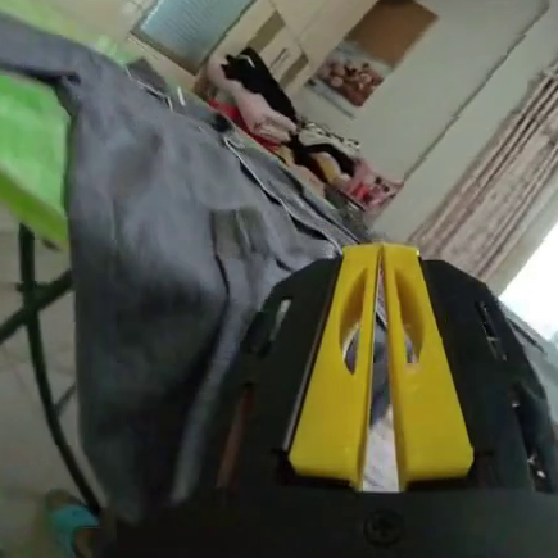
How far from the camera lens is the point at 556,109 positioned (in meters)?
1.72

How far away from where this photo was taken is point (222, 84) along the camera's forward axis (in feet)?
4.99

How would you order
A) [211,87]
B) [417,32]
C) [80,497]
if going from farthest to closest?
[417,32] > [211,87] > [80,497]

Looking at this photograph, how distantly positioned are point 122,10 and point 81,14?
0.540 ft

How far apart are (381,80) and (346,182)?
0.94 meters

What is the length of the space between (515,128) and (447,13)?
3.935 ft

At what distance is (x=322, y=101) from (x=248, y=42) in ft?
3.44

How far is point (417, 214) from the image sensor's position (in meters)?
2.29

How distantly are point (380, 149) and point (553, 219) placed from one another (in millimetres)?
1372

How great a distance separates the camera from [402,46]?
230.3cm

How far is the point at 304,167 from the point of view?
211.8 centimetres

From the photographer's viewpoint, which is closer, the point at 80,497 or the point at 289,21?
the point at 80,497

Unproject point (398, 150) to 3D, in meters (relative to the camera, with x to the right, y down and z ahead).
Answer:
(0.836, -0.927, 2.394)

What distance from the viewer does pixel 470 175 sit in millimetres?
2043

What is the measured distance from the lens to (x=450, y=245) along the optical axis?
6.748ft

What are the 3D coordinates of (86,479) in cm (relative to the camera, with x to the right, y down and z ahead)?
(-53.4, 52.2, 83.2)

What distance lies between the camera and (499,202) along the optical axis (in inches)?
75.93

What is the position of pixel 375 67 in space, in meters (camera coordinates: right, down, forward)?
(0.671, -1.615, 2.390)

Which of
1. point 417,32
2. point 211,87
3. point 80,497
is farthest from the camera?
point 417,32

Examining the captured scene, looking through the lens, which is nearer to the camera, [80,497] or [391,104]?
[80,497]

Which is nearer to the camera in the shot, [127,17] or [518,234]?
[127,17]

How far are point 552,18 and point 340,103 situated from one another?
1.89 metres

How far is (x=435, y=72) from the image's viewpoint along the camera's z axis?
2.24 m
